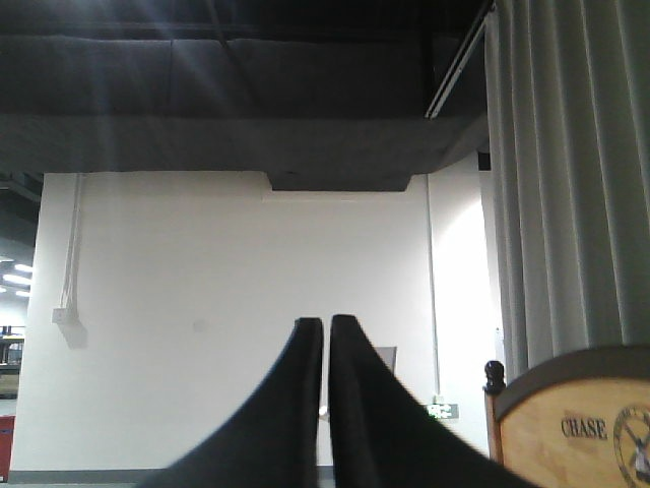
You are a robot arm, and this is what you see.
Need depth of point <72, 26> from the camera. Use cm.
237.7 cm
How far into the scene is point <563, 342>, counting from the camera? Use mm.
1357 mm
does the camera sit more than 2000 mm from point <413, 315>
Yes
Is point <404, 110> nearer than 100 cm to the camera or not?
No
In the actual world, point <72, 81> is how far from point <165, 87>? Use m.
0.416 m
